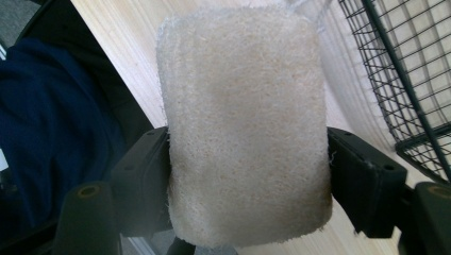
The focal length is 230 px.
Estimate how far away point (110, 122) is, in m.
0.31
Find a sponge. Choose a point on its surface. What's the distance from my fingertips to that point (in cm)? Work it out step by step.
Where the fingertips would meet: pixel (243, 140), depth: about 11.2 cm
Sponge: pixel (245, 122), depth: about 7.2 cm
Forward = object depth - fingertip depth = 7.2 - 11.2 = -4.0 cm
Right of the fingertips: about -0.3 cm
Down from the fingertips: about -0.8 cm
Total distance = sqrt(forward^2 + right^2 + down^2) = sqrt((-4.0)^2 + (-0.3)^2 + (-0.8)^2) = 4.1 cm
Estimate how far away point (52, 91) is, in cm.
29.9
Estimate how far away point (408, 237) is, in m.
0.06
